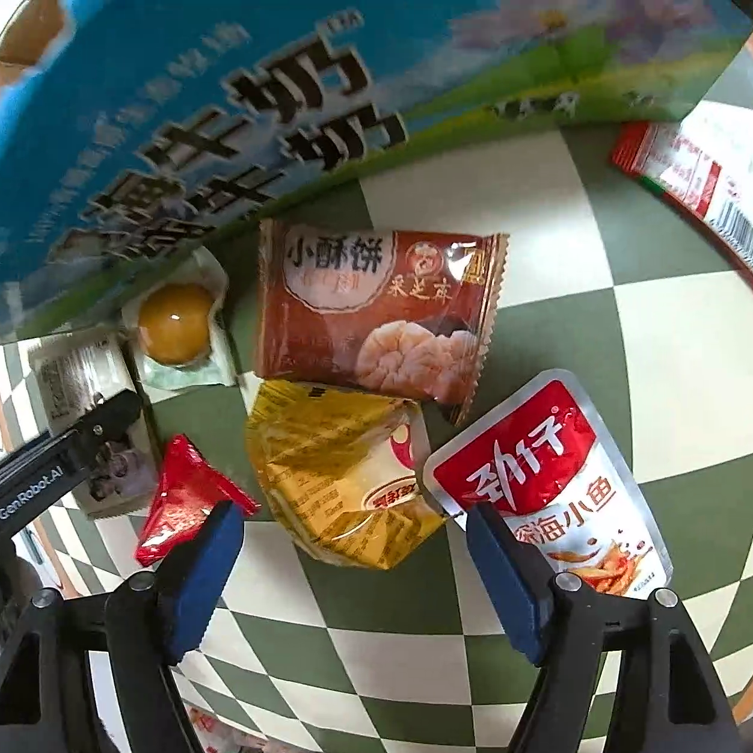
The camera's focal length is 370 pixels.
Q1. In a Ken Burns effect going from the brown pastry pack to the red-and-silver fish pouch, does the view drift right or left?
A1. right

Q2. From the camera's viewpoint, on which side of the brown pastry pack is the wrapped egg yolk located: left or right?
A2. left

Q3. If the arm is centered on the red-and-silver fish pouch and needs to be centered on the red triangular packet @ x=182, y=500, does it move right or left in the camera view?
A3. left

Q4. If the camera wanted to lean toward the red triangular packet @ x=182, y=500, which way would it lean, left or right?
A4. left

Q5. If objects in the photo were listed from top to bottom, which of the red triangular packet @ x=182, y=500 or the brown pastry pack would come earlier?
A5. the brown pastry pack

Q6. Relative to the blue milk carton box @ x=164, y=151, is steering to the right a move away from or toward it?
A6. away from

